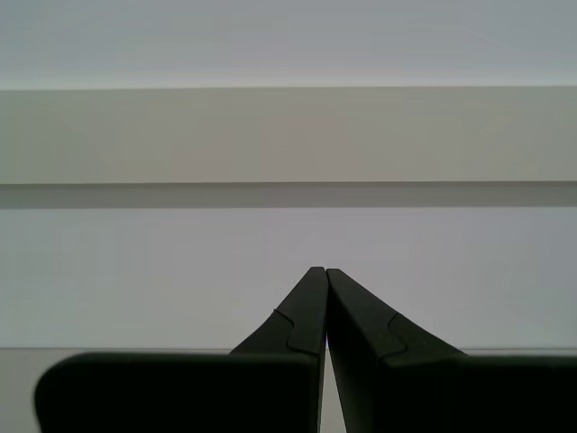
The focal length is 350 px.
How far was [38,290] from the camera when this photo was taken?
21.14 inches

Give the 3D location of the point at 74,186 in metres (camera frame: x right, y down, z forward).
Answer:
(-0.310, -0.045, 0.487)

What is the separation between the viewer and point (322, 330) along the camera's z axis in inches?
2.61

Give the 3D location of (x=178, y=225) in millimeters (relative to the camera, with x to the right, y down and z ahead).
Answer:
(-167, 11, 501)

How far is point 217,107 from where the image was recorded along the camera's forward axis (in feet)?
1.33

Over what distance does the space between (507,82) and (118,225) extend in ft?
1.82

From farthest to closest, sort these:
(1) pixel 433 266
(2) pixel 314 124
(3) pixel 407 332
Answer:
(1) pixel 433 266, (2) pixel 314 124, (3) pixel 407 332

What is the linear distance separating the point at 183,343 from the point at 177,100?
0.37m

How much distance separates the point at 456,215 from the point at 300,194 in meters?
0.22

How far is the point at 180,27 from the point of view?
1.389 feet

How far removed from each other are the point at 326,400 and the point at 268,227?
0.27 m

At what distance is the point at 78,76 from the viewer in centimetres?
44.2

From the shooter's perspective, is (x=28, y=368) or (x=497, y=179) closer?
(x=497, y=179)

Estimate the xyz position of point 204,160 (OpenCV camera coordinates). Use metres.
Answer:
(-0.112, -0.073, 0.435)

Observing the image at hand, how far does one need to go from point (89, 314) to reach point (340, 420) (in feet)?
1.38

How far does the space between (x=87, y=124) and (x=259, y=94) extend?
0.694ft

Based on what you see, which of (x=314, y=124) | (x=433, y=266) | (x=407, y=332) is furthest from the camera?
(x=433, y=266)

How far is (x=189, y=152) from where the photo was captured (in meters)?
0.43

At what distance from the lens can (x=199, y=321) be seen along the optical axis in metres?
0.55

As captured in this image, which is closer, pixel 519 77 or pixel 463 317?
pixel 519 77

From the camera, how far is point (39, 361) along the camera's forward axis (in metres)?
0.54

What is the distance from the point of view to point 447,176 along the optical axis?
440 millimetres

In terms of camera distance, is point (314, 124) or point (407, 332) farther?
point (314, 124)
